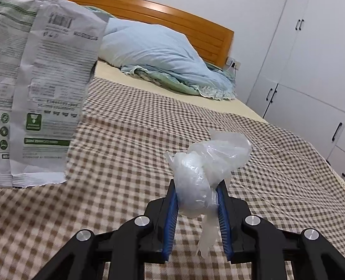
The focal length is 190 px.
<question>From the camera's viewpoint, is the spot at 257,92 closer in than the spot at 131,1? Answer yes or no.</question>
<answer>No.</answer>
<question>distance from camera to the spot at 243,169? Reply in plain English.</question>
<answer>I'd estimate 34.6 cm.</answer>
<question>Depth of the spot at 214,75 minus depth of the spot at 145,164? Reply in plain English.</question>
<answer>by 76.3 cm</answer>
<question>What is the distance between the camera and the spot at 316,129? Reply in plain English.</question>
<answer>That's 100.0 cm.</answer>
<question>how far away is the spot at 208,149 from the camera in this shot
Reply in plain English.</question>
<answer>That's 12.0 cm.</answer>
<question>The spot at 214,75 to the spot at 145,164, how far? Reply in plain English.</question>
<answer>It comes to 90.8 cm.</answer>
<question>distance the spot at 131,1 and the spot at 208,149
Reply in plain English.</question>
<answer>It comes to 193.2 cm.</answer>
